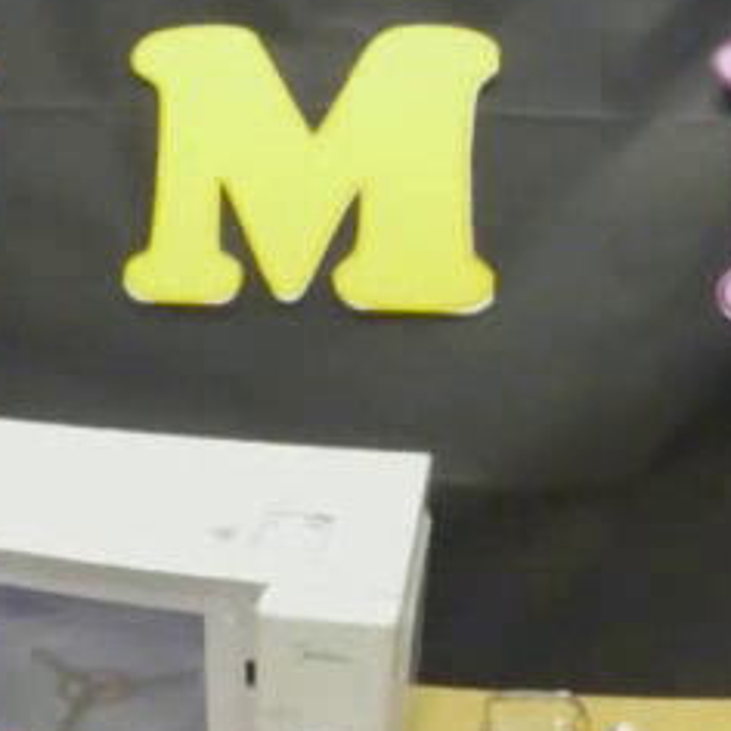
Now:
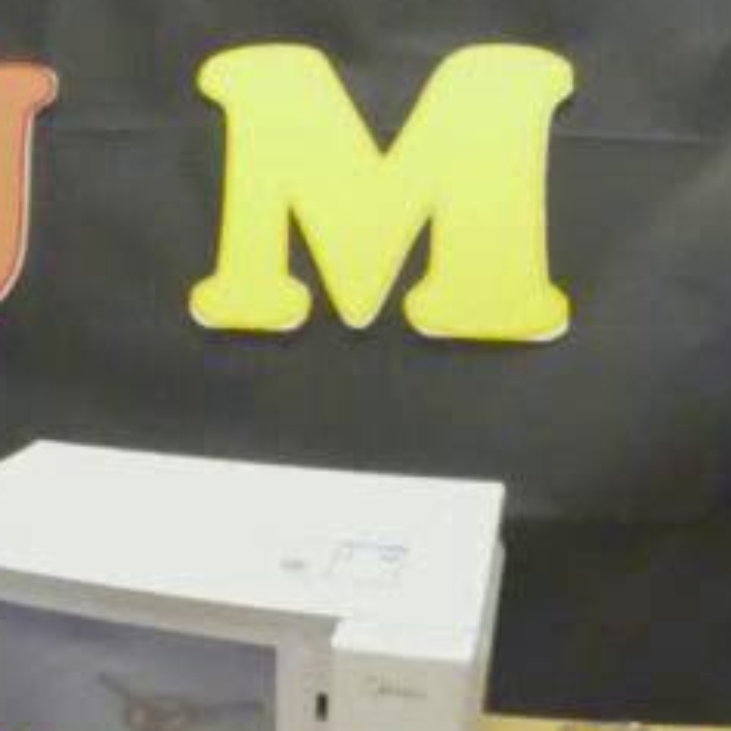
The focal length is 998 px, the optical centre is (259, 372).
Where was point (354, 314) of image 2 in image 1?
[284, 288]
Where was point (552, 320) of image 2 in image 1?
[478, 293]
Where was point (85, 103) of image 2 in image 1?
[21, 83]
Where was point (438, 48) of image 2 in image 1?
[368, 28]
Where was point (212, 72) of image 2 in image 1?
[145, 52]
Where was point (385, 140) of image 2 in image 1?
[315, 119]
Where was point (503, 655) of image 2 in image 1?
[430, 623]
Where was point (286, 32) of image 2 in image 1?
[220, 13]
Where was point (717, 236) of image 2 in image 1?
[640, 212]
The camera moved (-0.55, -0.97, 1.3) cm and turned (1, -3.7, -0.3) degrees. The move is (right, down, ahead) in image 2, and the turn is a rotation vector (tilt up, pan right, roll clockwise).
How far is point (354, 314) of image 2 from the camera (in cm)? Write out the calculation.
Match in image 1: (284, 288)
Lens distortion: too large to triangulate
Depth by eye ≈ 94.0 cm
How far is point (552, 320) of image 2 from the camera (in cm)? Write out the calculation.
Match in image 1: (478, 293)
Lens distortion: too large to triangulate
Depth by eye ≈ 90.4 cm
